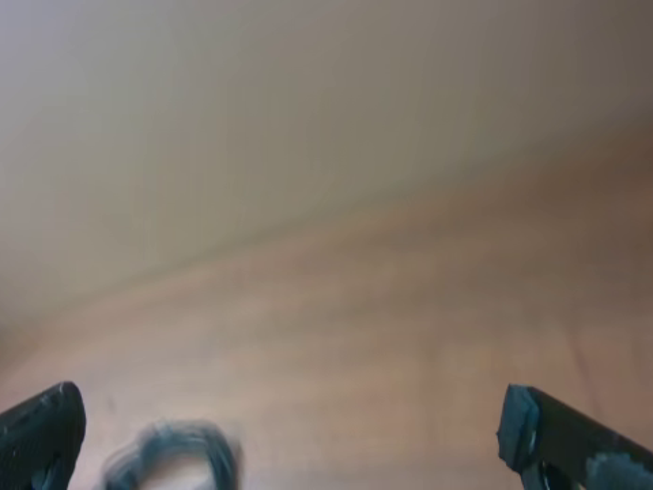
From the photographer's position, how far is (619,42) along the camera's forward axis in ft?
1.672

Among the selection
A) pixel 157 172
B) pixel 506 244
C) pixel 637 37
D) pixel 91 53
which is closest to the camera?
pixel 506 244

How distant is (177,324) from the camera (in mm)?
612

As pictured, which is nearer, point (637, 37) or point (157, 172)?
point (637, 37)

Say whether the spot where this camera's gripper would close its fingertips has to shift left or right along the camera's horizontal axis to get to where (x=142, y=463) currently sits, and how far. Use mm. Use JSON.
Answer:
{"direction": "left", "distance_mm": 173}

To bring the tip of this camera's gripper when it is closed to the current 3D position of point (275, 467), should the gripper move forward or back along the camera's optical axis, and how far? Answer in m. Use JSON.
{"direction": "forward", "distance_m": 0.261}

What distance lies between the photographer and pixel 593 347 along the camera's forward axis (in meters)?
0.335

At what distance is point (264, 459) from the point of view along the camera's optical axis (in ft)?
1.206

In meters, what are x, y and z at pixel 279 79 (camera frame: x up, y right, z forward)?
(0.215, -0.062, 0.570)

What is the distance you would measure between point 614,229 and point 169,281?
63.3 cm

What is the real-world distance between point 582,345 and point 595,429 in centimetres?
30.8

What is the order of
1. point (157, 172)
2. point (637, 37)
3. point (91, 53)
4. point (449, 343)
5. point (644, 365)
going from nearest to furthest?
point (644, 365), point (449, 343), point (637, 37), point (91, 53), point (157, 172)

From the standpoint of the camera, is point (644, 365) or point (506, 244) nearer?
point (644, 365)

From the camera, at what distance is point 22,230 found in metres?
0.748

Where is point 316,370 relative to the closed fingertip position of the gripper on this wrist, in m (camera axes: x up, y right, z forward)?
(-0.088, -0.004, 0.334)

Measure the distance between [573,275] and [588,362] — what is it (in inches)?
3.80

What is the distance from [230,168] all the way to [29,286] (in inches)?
20.01

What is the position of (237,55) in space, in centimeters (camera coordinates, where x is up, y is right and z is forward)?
(24.4, -11.5, 55.9)

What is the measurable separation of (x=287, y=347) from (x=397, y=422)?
16.4 centimetres

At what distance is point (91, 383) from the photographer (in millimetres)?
577

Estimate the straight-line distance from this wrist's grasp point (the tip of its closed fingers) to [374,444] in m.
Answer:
0.275

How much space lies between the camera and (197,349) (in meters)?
0.542

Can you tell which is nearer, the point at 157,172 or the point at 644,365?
the point at 644,365

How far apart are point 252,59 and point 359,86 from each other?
142 mm

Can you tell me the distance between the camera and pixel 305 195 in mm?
655

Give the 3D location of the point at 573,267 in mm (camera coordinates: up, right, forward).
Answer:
(-20, 221, 408)

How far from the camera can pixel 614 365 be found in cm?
31.8
